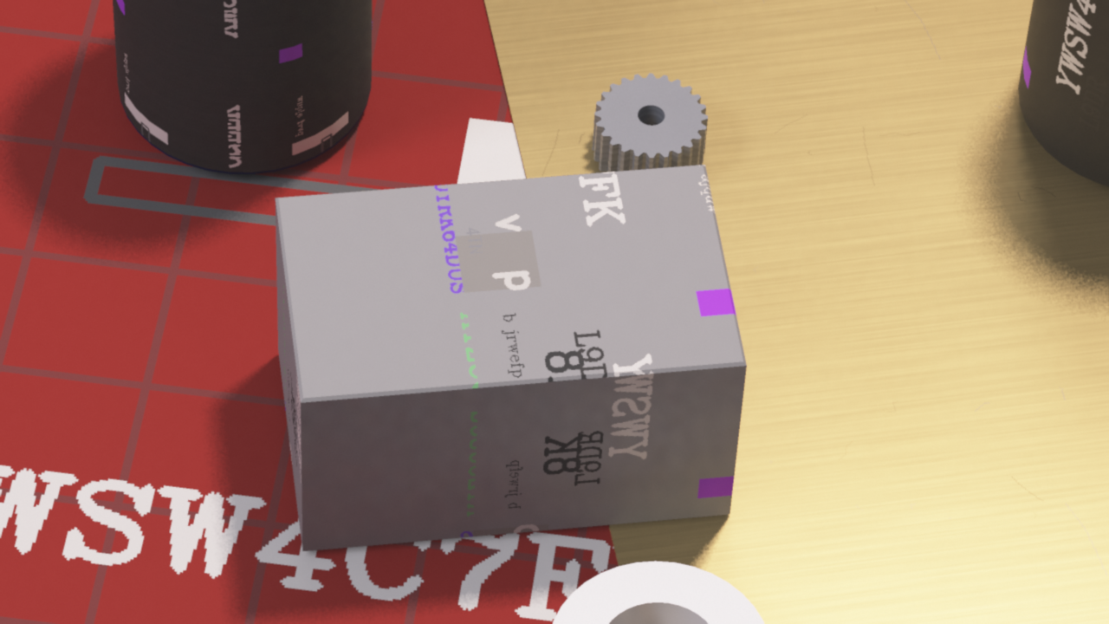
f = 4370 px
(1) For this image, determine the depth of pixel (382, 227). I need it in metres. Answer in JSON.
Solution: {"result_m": 1.161}
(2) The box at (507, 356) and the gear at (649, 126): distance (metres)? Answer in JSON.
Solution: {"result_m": 0.143}
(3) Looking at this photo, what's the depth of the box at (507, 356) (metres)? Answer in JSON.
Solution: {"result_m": 1.135}
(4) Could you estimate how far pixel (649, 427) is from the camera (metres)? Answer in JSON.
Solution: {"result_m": 1.152}
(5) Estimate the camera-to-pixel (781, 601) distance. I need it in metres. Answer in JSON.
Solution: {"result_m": 1.170}
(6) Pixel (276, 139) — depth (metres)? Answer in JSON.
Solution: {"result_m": 1.246}
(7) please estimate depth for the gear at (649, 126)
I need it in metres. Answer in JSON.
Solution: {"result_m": 1.256}
